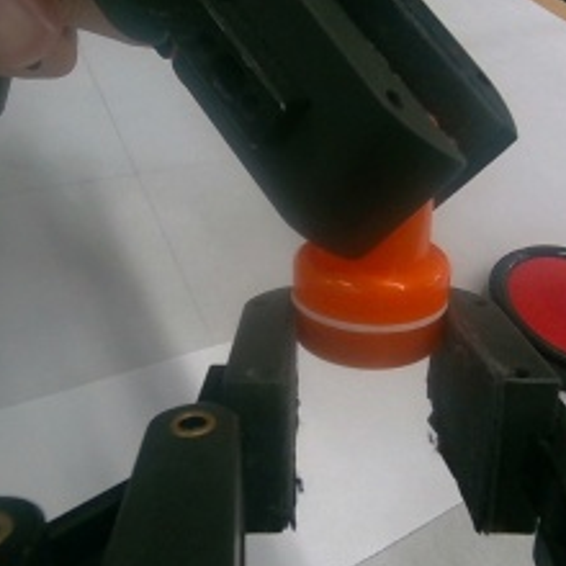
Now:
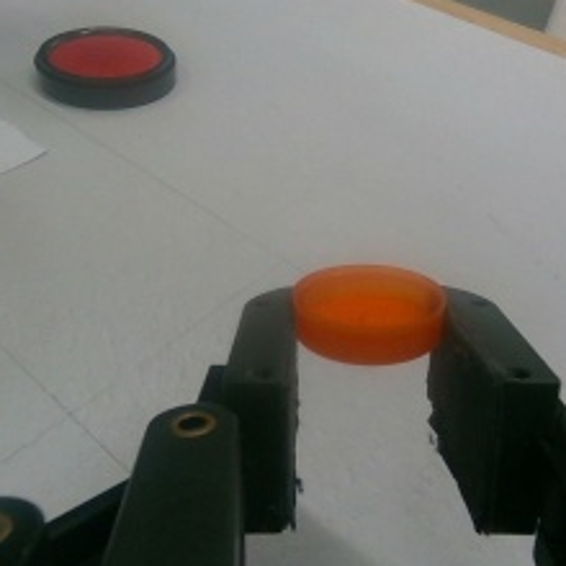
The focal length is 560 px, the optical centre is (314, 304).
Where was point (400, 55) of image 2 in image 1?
out of view
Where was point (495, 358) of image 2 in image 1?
on the gripper
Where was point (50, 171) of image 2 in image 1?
hidden
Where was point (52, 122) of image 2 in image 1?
hidden
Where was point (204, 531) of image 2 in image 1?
on the gripper
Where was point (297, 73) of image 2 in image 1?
out of view
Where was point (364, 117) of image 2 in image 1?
out of view
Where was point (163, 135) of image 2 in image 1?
out of view
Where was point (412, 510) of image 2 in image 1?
out of view
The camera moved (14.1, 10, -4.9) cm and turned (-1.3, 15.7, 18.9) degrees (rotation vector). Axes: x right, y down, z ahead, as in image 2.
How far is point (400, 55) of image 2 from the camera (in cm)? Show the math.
Match in image 1: out of view, so can't triangulate
Depth by eye ≈ 35.4 cm
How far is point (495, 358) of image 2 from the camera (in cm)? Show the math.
Match in image 1: it moves with the camera, so can't triangulate
Depth by eye ≈ 7.8 cm
